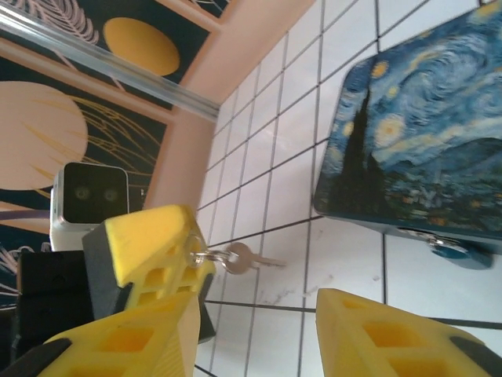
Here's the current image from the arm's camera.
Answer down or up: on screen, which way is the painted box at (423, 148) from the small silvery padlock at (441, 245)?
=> Up.
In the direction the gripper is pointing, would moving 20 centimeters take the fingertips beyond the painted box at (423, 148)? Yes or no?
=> Yes.
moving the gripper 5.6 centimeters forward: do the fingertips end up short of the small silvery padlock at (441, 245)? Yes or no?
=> Yes.
